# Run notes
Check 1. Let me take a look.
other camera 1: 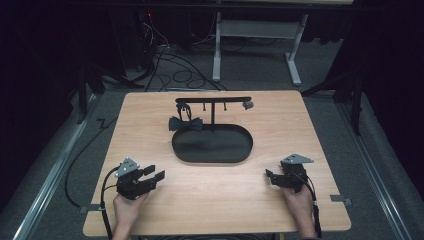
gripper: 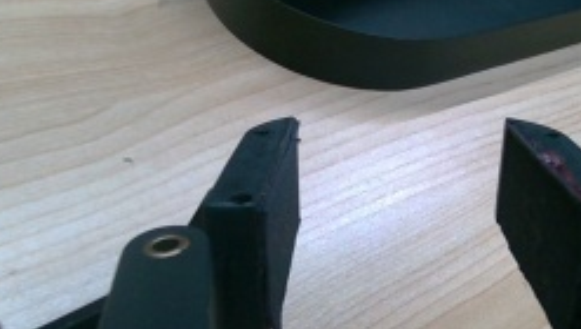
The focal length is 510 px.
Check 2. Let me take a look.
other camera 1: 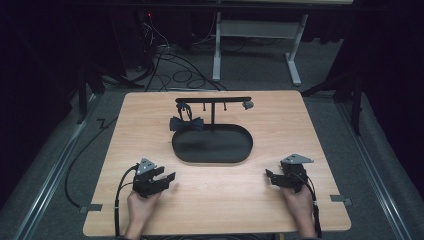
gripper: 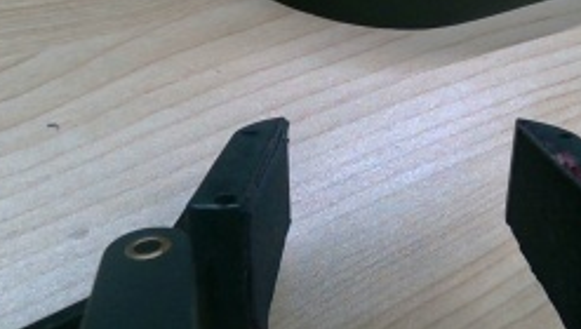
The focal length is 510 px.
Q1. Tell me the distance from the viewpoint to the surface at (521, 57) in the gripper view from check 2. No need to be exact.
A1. 160 mm

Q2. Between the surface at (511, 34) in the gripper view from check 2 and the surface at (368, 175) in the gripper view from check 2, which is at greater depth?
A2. The surface at (511, 34) in the gripper view from check 2

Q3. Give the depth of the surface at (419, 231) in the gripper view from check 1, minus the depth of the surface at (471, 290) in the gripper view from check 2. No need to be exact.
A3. 58 mm

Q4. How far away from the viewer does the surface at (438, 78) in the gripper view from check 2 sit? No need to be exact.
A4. 152 mm

